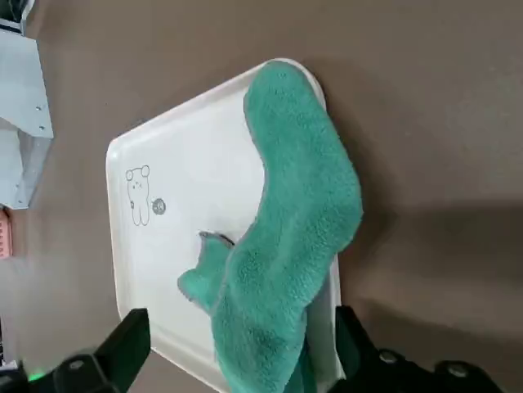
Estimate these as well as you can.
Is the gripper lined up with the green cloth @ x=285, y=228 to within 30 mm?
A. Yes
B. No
B
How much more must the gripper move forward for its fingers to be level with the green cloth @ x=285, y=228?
0.6 cm
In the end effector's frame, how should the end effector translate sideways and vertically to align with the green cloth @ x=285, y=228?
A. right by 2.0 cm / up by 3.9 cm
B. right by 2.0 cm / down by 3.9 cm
A
